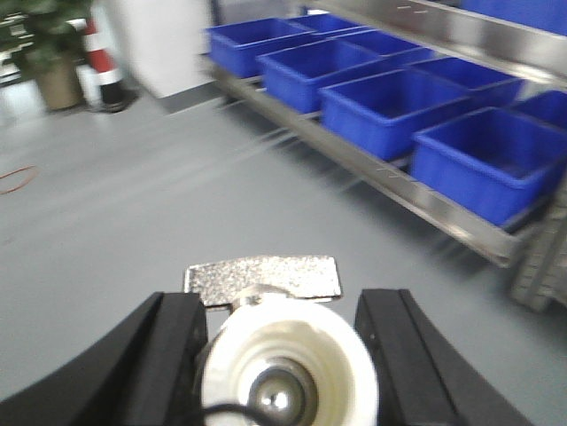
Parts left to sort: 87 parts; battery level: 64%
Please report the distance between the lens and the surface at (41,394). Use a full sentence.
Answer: The camera is separated from the surface at (41,394) by 0.078 metres.
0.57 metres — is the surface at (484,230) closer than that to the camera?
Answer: no
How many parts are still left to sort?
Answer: 87 parts
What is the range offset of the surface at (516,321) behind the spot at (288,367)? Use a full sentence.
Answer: The front-to-back separation from the spot at (288,367) back to the surface at (516,321) is 1.231 metres.
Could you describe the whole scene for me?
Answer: The view looks out over a smooth grey floor, with rows of open blue bins on a metal structure to the right. At the bottom, dark gripper parts surround a round white object with a metallic center, with a flat speckled silvery piece just above it. A potted plant and a red and white traffic cone stand at the upper left.
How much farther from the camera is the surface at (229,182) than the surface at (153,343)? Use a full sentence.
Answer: The depth of the surface at (229,182) minus the depth of the surface at (153,343) comes out to 1.872 metres.
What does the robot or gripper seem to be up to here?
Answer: It's unclear, but the gripper seems to be holding or facing a round white object with a metallic center.
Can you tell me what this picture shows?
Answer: A black gripper with a round white and metallic object between its jaws is seen above a grey floor, with blue bins on a metal rack in the background.
